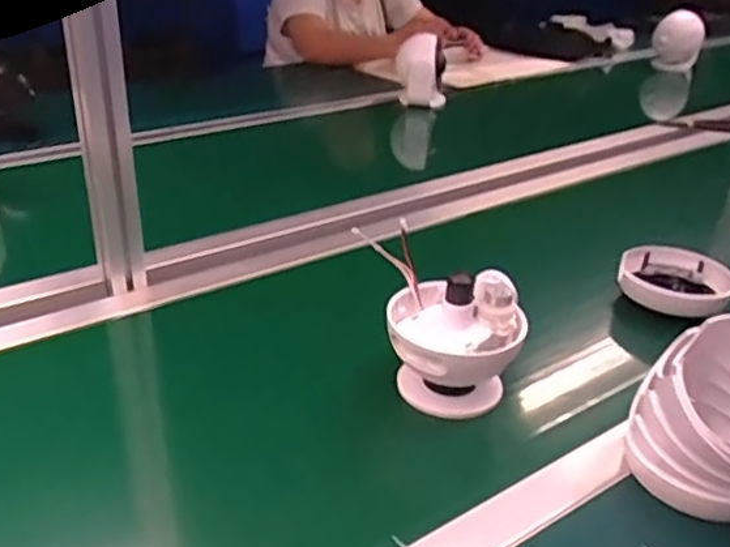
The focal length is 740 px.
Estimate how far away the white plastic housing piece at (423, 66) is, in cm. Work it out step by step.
Edge pixels: (422, 33), (422, 107)
True span ≈ 14.7 cm
Span in pixels = 107 − 33 = 74 px
Depth = focal length × true span / span in pixels = 740 × 14.7 / 74 = 147.0 cm
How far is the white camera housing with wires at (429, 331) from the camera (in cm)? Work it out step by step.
Edge pixels: (402, 217), (462, 419)
True span ≈ 18.6 cm
Span in pixels = √((462 − 402)² + (419 − 217)²) = 211 px
Depth = focal length × true span / span in pixels = 740 × 18.6 / 211 = 65.2 cm
